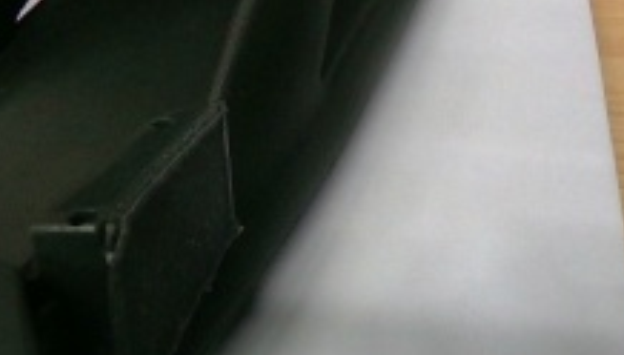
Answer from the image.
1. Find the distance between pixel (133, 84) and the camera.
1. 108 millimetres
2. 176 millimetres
2
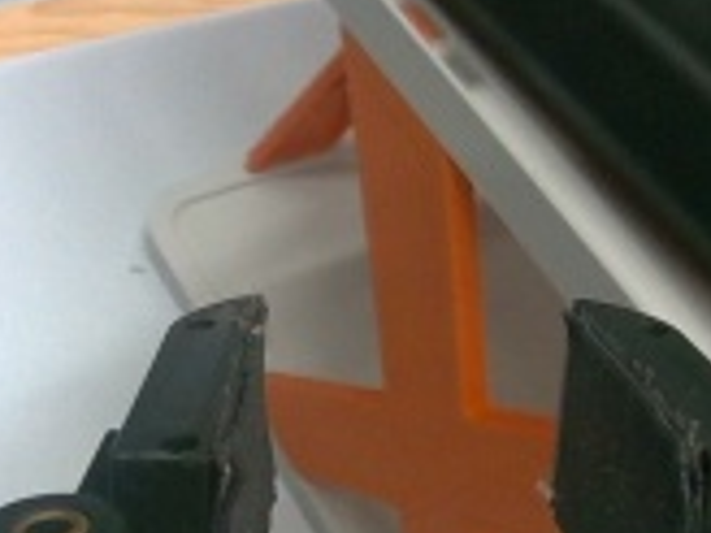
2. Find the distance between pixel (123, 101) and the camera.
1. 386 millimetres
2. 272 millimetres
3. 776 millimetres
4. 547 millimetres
1
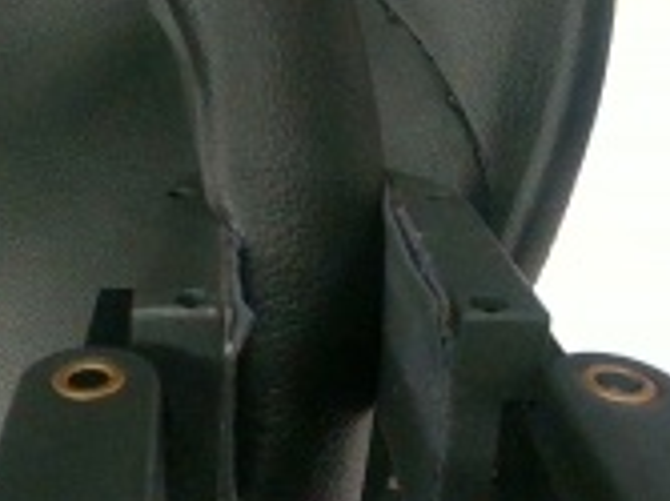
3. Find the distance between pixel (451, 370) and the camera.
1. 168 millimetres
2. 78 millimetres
2
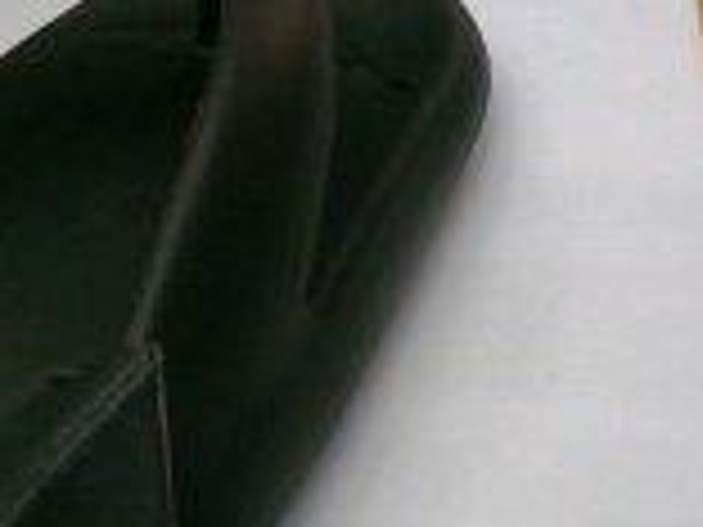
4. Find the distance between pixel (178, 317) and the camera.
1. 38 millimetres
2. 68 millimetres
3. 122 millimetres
3
